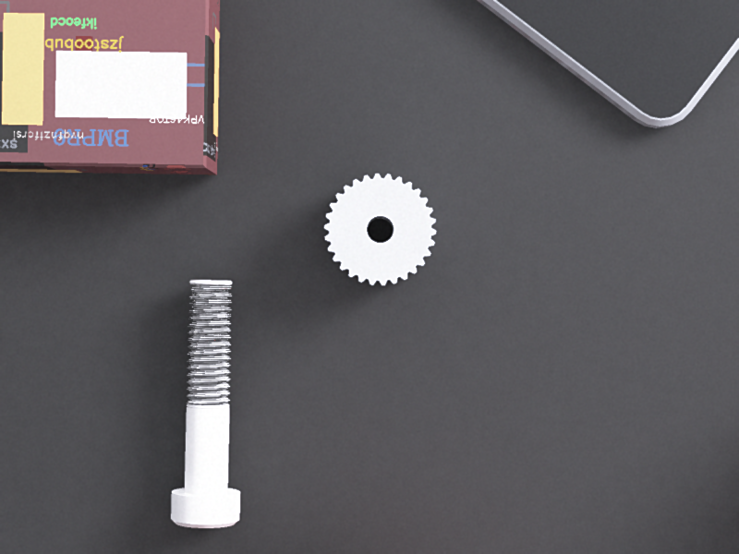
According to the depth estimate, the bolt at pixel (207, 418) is 40.0 cm from the camera.
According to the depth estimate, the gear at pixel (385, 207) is 39.4 cm from the camera.
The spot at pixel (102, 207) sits 41.5 cm from the camera.
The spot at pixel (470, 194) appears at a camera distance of 41.5 cm.
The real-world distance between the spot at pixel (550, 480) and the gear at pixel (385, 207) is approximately 9.1 cm.
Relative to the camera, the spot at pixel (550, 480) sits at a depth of 41.5 cm.
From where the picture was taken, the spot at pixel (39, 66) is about 38.7 cm away.
